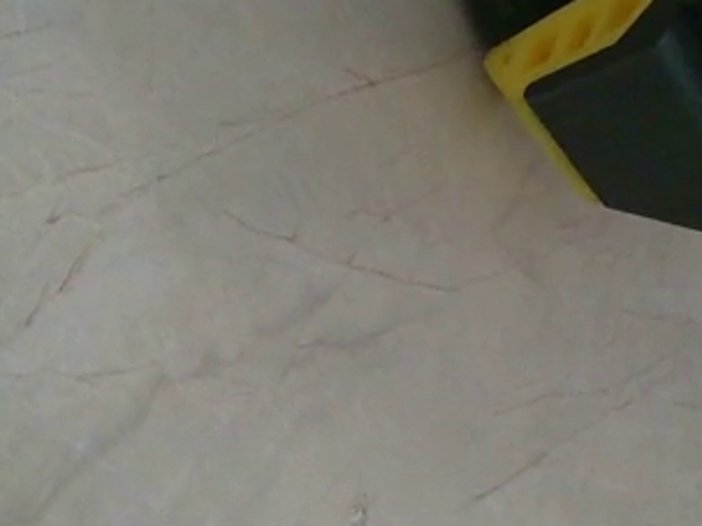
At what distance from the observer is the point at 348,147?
19.7cm

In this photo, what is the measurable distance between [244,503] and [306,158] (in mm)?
72

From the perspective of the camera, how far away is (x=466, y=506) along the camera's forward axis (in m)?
0.21

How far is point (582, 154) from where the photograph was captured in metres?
0.18

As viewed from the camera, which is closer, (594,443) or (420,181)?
(420,181)

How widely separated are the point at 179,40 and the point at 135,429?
7.5 centimetres

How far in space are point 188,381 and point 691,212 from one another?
0.10 metres

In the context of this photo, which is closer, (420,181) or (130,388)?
(130,388)

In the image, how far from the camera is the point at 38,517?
0.517 ft

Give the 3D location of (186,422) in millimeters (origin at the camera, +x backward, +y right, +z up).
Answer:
(-174, -32, -31)

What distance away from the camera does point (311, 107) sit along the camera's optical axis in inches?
7.55

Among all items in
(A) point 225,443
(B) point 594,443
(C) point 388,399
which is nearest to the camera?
(A) point 225,443

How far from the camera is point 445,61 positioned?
8.35 inches

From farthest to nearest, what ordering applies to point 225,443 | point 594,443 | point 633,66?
point 594,443 > point 225,443 > point 633,66

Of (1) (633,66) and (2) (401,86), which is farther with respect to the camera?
(2) (401,86)

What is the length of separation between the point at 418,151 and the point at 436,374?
5.1 cm

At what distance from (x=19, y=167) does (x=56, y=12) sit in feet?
0.10

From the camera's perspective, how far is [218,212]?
0.18 metres

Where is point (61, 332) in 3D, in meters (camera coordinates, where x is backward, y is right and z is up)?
(-0.161, -0.052, -0.012)

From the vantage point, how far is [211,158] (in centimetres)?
17.9

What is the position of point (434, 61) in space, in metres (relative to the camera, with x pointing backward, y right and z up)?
(-0.210, 0.019, 0.046)

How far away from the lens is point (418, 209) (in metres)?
0.21

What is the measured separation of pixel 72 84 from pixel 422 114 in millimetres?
80
